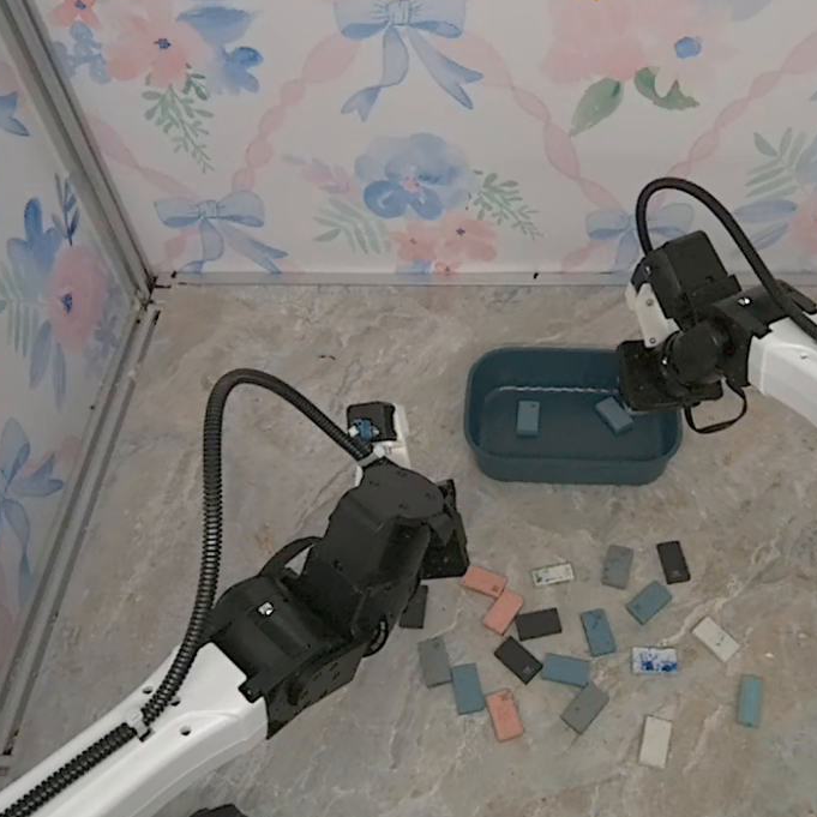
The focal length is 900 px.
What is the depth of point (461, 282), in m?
1.237
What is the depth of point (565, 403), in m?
1.084
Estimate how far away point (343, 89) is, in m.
1.037
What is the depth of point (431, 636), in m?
0.913
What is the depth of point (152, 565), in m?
0.963
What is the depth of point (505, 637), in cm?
90.8
